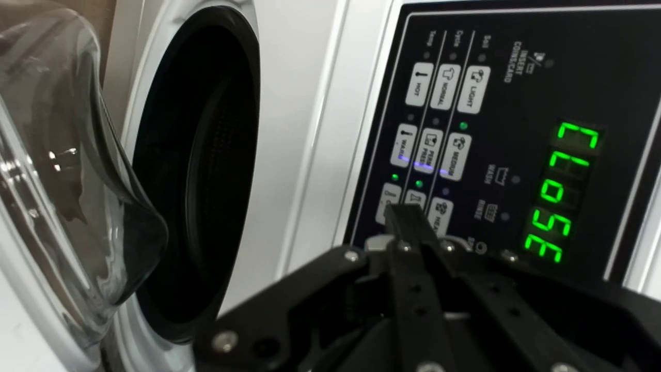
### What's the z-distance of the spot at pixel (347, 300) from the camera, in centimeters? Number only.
12.1

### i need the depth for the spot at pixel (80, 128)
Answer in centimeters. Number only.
34.6

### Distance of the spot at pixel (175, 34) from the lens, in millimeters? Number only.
541

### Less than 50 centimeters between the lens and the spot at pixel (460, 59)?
Yes

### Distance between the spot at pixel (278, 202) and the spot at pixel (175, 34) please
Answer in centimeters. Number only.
38.0

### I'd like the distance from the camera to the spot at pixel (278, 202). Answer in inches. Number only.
11.8

